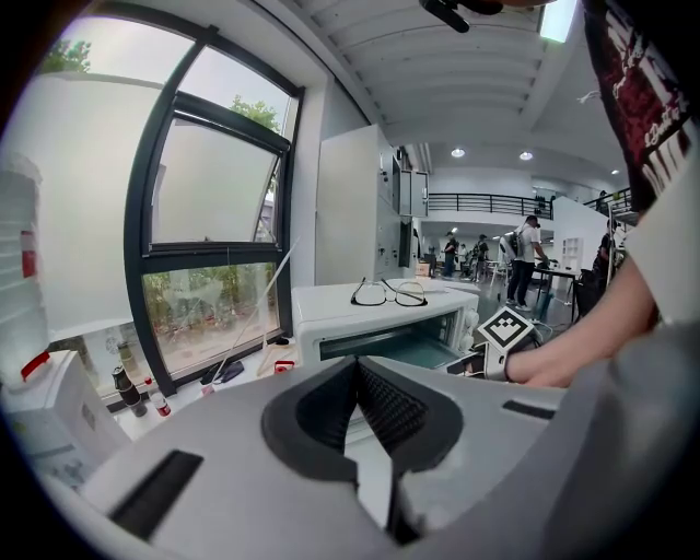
What's the z-distance of pixel 302,210 from the camera?
Answer:
107.3 cm
Pixel 471,174 is how far from pixel 268,162?
Answer:
741.9 cm
How much further away from here is pixel 471,174 than pixel 298,206?
Answer:
398.4 cm
